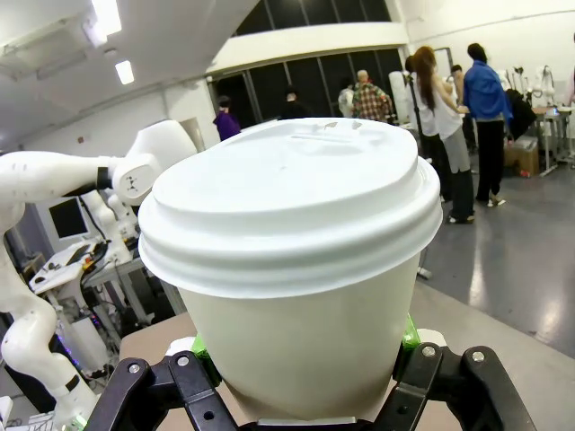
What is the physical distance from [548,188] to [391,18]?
17.385 ft

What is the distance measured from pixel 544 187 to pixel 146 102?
629.5 centimetres

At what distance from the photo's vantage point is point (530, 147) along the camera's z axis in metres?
3.253

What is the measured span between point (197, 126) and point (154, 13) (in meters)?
3.393

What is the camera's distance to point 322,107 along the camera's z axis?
627.4 centimetres

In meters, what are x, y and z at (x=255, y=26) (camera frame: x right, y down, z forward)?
(-0.608, -3.706, 5.385)

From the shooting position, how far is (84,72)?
290.2 cm

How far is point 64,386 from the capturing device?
63.6cm

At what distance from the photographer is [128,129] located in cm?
528.9

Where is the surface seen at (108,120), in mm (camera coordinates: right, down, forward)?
(-3267, -1854, 5127)

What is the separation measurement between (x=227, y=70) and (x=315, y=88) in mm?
1789

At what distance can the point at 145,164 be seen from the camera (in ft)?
1.792

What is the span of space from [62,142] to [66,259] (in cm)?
389.1

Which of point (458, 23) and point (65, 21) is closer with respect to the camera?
point (65, 21)

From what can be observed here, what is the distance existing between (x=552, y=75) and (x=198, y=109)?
5.844 m

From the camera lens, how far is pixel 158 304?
7.988 ft

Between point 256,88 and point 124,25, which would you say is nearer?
point 124,25

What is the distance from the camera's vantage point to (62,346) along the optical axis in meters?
1.791

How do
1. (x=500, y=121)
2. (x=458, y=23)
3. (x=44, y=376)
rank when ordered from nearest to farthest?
(x=44, y=376), (x=500, y=121), (x=458, y=23)

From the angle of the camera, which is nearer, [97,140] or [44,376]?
[44,376]

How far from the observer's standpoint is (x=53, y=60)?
2.170m

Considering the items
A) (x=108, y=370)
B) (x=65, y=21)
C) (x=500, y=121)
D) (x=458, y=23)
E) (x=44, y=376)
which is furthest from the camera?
(x=458, y=23)

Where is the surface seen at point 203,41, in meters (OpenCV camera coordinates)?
(-1.073, -2.303, 3.625)
